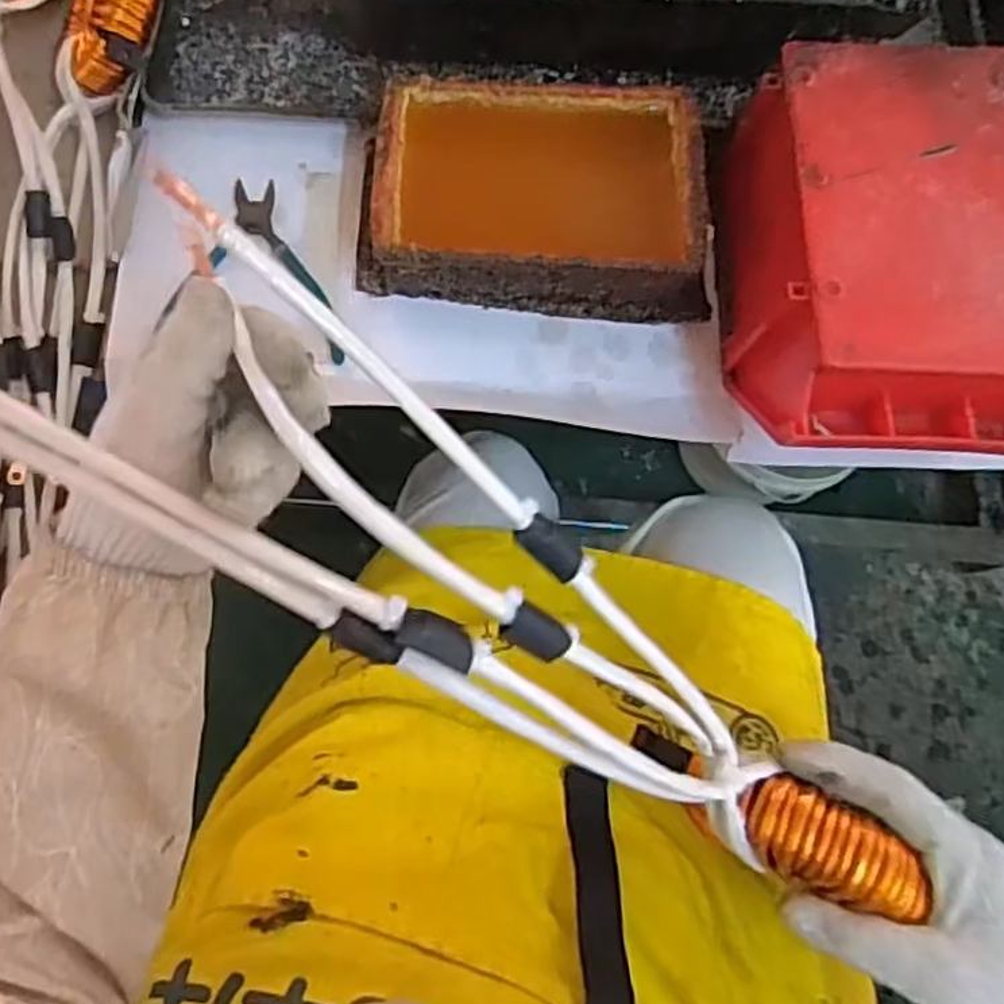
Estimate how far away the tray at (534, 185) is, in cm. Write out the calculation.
Opposite edges: (363, 194), (709, 207)
True size ~ 22.6 cm
Size in pixels = sqrt((709 - 363)**2 + (207 - 194)**2) = 346 px
Focal length ~ 880 px
Distance from the camera = focal length * true size / size in pixels = 880 * 22.6 / 346 = 57.5 cm
